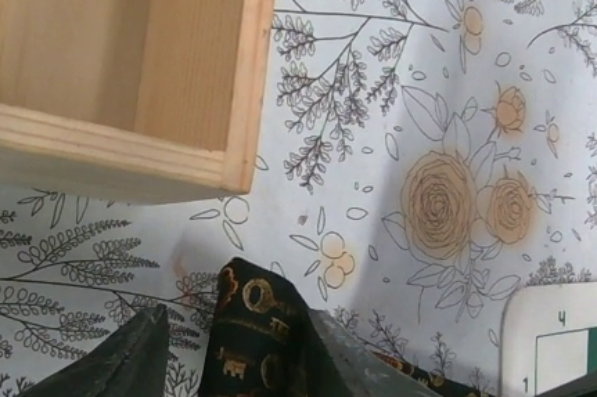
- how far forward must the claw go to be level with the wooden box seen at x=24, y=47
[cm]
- 4.3 centimetres
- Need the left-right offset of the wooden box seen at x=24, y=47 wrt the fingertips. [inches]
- 1.9 inches to the left
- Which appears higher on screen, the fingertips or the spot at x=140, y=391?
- the fingertips
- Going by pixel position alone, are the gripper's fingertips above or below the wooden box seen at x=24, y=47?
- below
